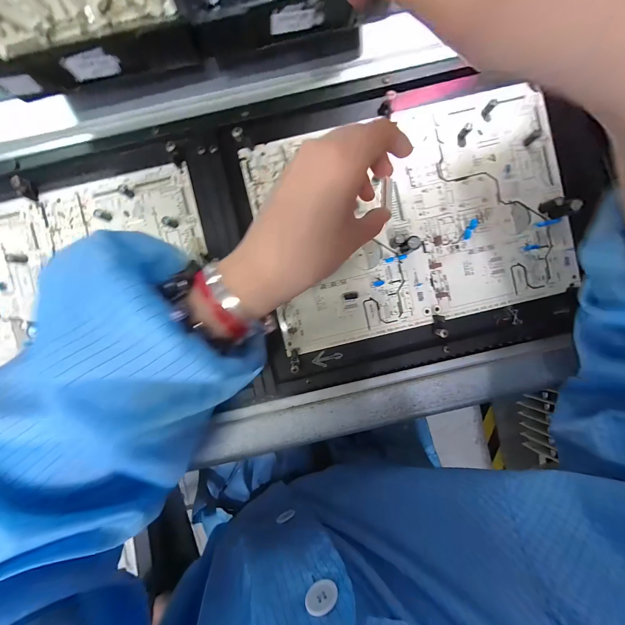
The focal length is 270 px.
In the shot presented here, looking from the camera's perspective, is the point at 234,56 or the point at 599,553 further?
the point at 234,56

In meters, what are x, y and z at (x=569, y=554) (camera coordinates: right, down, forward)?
(0.153, 0.144, 0.159)

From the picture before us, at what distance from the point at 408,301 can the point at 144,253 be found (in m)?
0.213

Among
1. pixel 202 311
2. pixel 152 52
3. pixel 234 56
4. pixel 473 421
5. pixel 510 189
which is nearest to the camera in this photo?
pixel 202 311

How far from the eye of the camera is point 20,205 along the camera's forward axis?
0.812 ft

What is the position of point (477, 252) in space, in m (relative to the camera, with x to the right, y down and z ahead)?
(0.155, -0.056, 0.250)

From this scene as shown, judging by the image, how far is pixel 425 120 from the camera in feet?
0.818

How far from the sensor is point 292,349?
253 mm

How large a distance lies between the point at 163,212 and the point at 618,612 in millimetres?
399

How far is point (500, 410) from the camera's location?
1.029 metres

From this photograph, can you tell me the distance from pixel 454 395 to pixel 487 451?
1107 mm

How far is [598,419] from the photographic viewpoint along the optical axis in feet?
0.622

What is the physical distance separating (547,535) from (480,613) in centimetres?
6.3

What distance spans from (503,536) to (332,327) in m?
0.191

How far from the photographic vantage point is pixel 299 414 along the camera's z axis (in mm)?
242

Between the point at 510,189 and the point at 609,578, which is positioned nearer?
the point at 609,578

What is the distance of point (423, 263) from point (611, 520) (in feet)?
0.667

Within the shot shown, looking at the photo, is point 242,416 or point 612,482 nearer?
point 612,482

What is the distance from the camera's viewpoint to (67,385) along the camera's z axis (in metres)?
0.117

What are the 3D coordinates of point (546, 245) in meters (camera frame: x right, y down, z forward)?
(0.221, -0.063, 0.252)

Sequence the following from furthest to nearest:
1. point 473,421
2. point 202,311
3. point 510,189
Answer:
point 473,421
point 510,189
point 202,311

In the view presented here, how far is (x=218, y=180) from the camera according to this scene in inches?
9.47

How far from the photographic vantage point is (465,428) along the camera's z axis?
101.8 cm
